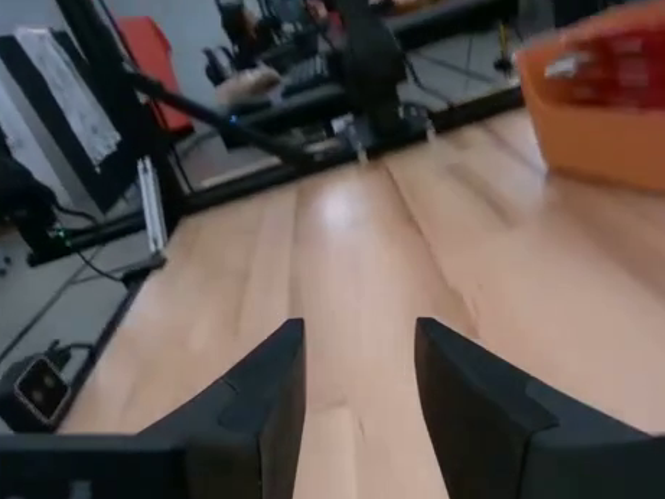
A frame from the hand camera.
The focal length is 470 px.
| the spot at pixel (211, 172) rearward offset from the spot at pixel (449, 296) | 468 millimeters |
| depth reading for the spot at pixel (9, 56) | 2949 millimeters |
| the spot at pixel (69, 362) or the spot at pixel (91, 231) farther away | the spot at pixel (91, 231) |
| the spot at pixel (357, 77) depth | 665 millimeters |
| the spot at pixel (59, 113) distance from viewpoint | 3226 millimeters |
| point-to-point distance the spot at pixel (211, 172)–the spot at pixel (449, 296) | 585 millimeters |
